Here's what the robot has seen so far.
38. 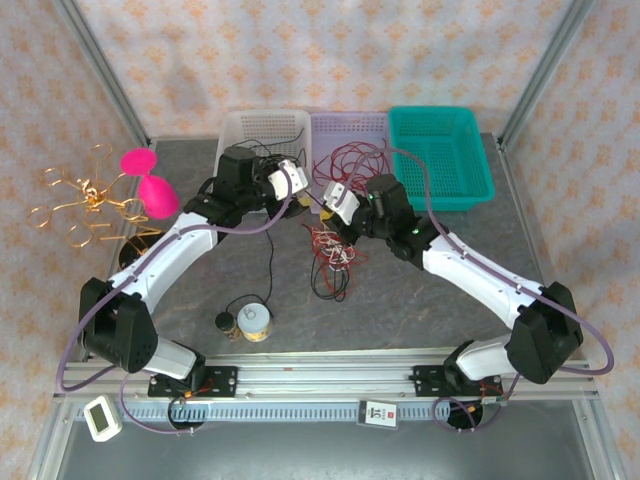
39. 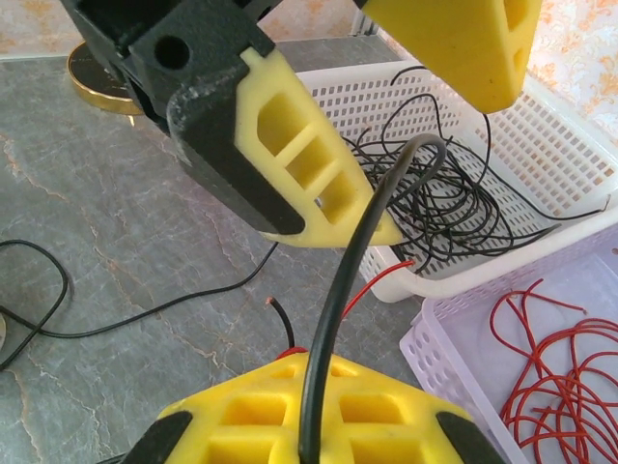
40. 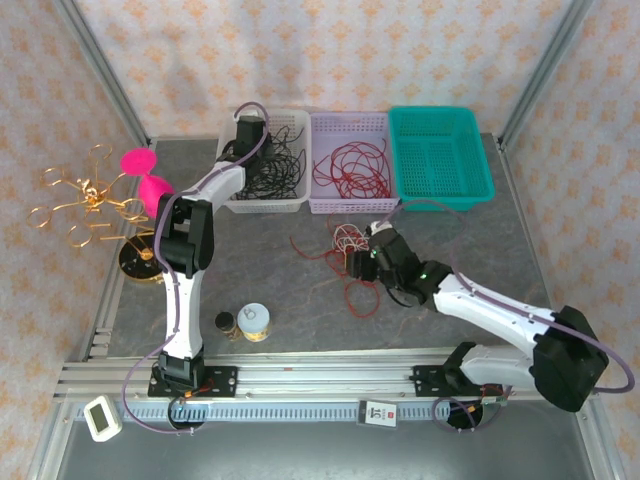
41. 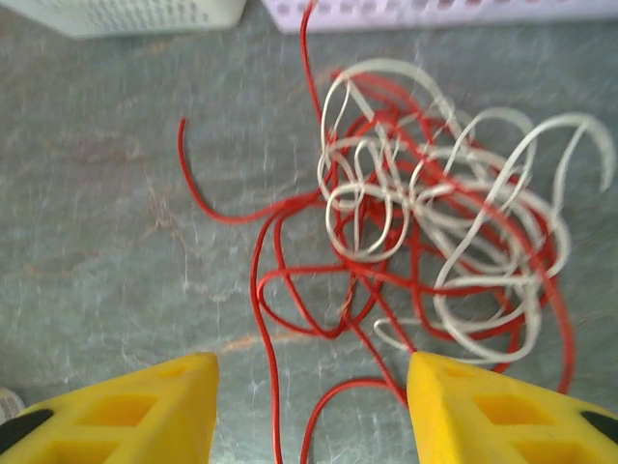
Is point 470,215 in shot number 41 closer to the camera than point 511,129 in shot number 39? yes
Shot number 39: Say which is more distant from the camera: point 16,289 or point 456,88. point 16,289
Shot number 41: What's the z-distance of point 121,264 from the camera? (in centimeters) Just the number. 26.5
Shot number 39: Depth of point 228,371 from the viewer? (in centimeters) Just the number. 30.3
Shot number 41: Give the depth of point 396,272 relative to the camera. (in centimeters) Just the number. 20.1
